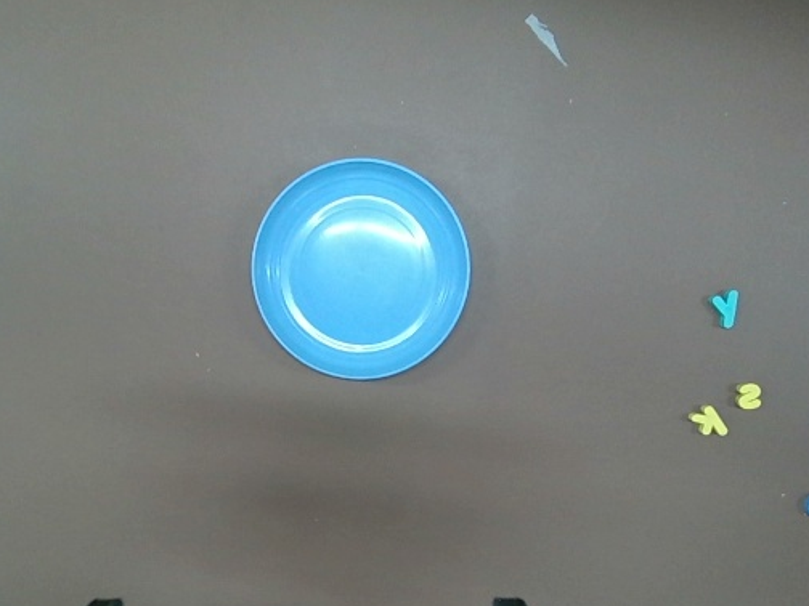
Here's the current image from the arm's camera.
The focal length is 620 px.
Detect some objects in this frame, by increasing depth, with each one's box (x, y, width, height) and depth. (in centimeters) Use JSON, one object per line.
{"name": "blue letter", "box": [711, 290, 29, 39], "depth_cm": 56.7}
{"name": "blue plate", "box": [252, 159, 218, 221], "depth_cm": 57.3}
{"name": "yellow letter", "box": [737, 383, 25, 27], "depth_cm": 58.4}
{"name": "yellow letter", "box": [689, 406, 40, 30], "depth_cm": 59.0}

